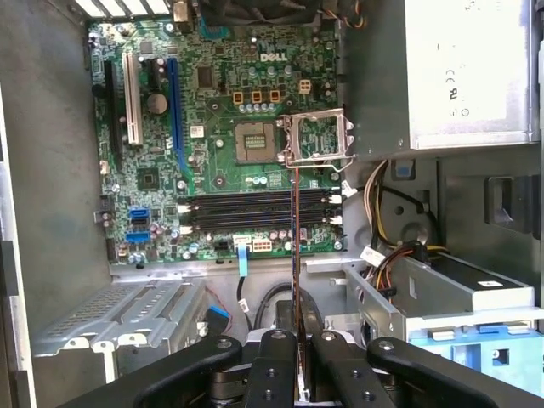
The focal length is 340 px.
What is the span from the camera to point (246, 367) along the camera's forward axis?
0.103 m

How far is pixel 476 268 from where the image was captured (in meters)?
0.265

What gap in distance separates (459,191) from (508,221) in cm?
11.5

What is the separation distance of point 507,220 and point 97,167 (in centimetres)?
35.7

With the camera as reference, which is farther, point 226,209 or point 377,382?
point 226,209

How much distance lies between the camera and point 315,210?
13.55 inches

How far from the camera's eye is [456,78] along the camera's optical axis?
20.3 centimetres

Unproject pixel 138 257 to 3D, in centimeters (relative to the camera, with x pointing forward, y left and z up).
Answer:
(33.9, 13.6, -5.0)

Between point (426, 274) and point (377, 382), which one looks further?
point (426, 274)

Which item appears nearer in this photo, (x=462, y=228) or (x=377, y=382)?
(x=377, y=382)

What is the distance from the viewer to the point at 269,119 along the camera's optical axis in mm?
341

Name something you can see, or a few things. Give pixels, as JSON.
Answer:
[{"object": "ram", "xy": [295, 254]}]

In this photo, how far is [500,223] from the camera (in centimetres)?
21.3

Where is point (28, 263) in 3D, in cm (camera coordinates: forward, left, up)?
(23.5, 17.3, -4.0)

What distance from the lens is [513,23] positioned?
0.661ft

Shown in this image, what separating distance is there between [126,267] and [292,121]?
0.762ft

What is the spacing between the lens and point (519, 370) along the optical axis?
0.677 ft

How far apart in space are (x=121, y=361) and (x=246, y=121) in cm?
29.3
